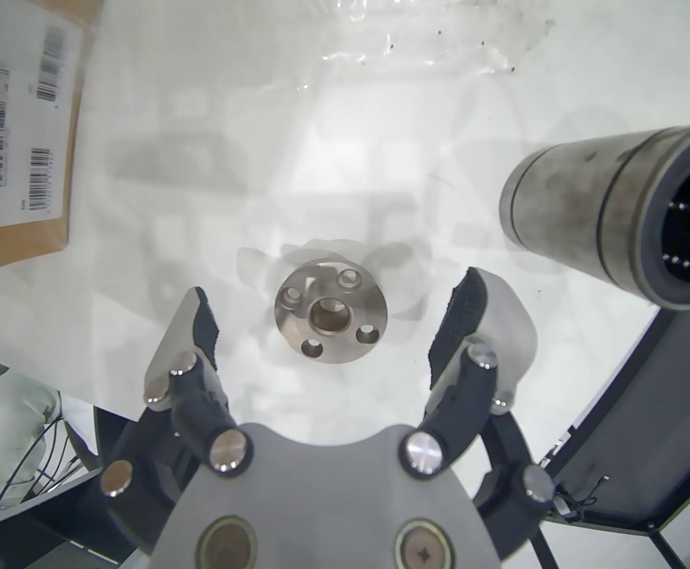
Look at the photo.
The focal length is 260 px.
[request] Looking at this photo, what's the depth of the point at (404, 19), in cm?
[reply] That's 10.2 cm.
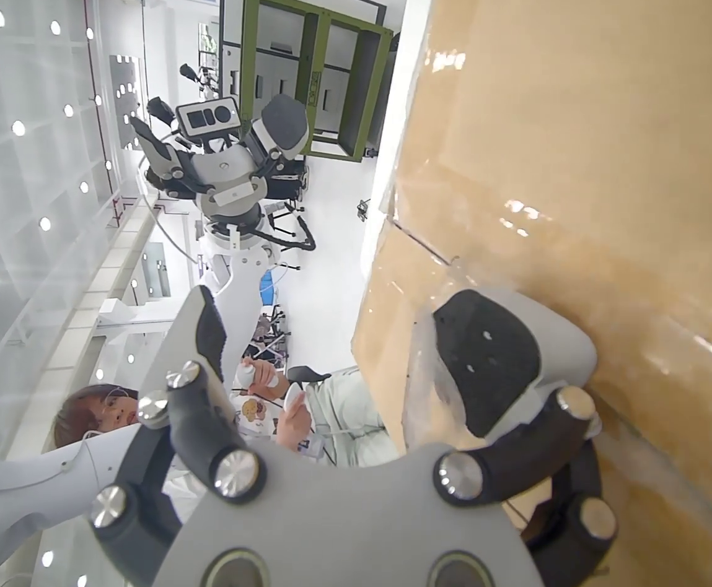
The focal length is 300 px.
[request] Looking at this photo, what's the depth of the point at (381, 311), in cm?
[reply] That's 18.4 cm.
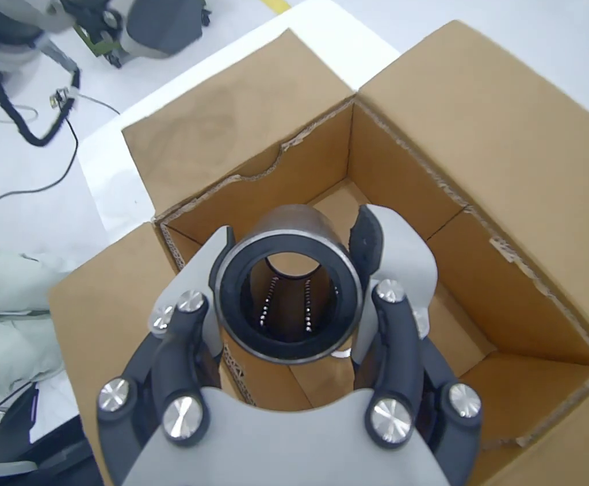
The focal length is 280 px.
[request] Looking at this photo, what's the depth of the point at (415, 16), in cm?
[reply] That's 131.6 cm.
